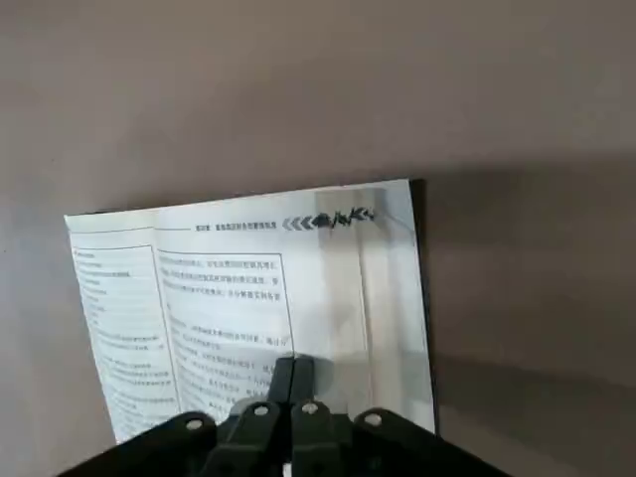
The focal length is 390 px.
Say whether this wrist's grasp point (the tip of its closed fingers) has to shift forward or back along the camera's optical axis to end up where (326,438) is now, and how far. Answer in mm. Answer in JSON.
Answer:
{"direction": "back", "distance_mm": 62}

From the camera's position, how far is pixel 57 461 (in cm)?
61.1

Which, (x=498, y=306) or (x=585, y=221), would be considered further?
(x=498, y=306)

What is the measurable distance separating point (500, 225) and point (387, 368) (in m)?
0.077

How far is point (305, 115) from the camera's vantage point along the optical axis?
0.180m

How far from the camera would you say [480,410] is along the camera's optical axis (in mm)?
150

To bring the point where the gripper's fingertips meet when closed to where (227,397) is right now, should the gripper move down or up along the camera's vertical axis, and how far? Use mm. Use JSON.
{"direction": "down", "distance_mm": 33}

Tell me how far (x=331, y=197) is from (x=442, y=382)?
9.0 cm

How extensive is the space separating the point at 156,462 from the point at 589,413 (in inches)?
5.25

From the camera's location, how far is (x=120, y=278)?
0.256 meters

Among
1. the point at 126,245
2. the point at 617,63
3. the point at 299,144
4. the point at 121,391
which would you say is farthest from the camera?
the point at 121,391

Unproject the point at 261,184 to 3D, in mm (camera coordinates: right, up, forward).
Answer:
(-31, 30, 207)

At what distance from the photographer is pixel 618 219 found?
0.113 m

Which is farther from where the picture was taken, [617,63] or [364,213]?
[364,213]

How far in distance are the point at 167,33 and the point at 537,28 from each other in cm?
21.2

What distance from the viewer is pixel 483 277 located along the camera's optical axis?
14.1 cm

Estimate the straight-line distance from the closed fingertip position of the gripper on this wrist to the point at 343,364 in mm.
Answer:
27

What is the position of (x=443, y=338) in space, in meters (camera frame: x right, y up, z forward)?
(0.050, -0.040, 0.155)

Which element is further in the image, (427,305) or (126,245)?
(126,245)

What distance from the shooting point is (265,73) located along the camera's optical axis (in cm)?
19.2

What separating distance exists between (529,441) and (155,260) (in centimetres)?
21.5

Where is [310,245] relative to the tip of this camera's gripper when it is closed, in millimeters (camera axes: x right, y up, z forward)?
(5, 52, 18)

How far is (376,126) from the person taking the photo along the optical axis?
0.158 meters

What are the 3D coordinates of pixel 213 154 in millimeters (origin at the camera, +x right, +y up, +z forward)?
(-63, 51, 229)

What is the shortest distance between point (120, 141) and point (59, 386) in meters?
0.422

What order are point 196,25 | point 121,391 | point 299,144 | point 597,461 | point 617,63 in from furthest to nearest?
point 121,391 > point 196,25 > point 299,144 > point 597,461 > point 617,63

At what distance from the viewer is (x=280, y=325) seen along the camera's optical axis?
187 millimetres
